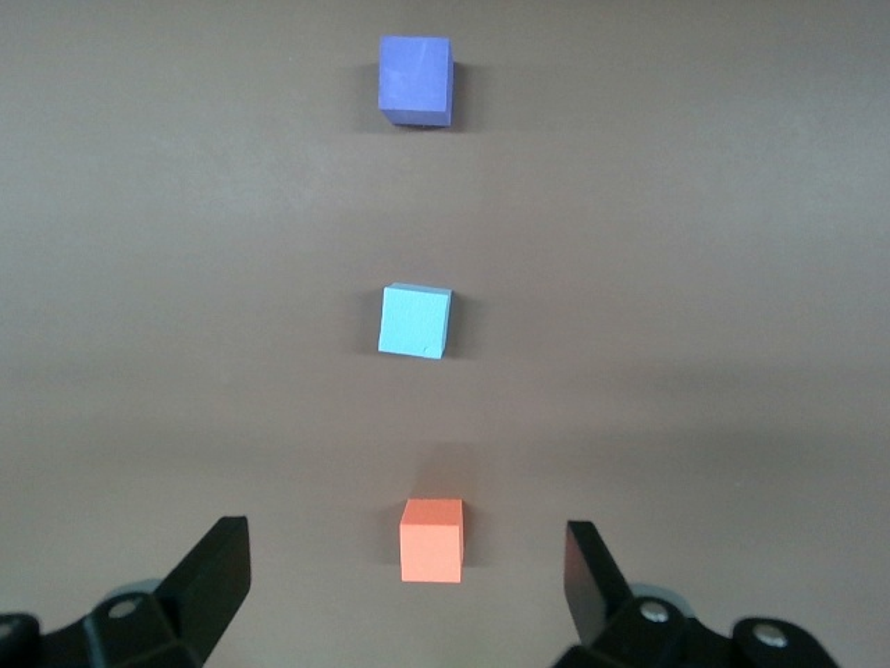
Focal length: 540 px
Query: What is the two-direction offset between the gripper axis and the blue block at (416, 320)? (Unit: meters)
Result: Left: 0.01 m, then up: 0.04 m
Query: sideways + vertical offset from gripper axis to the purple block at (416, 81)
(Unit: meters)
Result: Left: 0.01 m, then up: 0.24 m
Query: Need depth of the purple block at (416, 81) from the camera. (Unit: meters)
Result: 0.46 m
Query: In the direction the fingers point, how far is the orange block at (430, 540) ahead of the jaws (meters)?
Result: 0.35 m
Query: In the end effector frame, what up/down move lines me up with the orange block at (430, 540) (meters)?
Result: Down: 0.18 m
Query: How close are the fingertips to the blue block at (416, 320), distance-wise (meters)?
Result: 0.33 m
